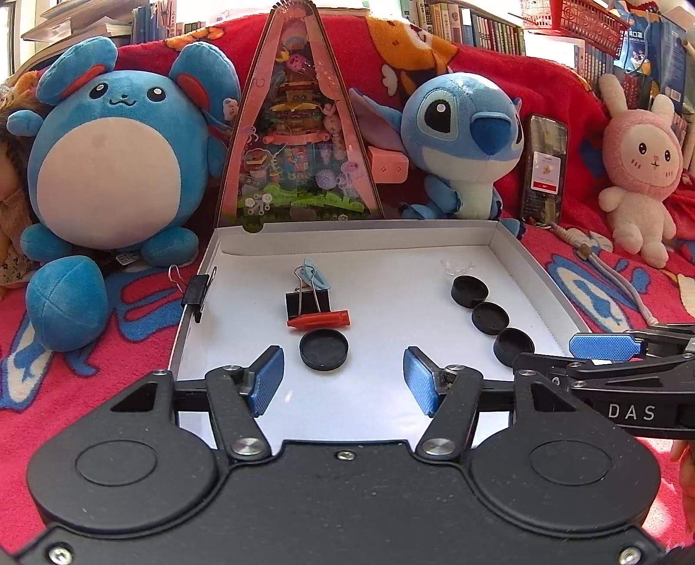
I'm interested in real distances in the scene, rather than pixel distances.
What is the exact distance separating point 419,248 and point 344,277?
0.09 meters

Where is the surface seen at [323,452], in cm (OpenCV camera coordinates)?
(-0.4, 3.6, 5.9)

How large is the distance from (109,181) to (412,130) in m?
0.29

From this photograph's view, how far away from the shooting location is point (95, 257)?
10.07 inches

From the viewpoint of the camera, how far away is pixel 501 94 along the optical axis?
26.8 centimetres

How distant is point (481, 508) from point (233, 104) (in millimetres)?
324

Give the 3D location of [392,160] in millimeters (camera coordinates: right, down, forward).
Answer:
(49, -117, 321)

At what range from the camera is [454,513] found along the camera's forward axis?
0.04 m

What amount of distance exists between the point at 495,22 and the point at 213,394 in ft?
1.85

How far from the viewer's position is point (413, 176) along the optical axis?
1.110ft

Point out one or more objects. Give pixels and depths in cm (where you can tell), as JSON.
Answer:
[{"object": "light blue clip", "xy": [315, 274], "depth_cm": 27.2}, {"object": "white shallow box", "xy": [209, 270]}, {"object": "black binder clip", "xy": [306, 300], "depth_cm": 24.7}, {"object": "pink triangular toy box", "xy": [300, 131], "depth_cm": 28.1}]

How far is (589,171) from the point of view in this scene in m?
0.41

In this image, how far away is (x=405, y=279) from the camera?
0.961ft

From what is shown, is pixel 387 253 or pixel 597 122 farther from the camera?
pixel 597 122

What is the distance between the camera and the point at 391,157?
31.9 centimetres

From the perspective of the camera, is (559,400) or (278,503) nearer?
(278,503)

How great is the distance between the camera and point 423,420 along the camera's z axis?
18.5 cm

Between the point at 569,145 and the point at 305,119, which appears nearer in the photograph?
the point at 305,119
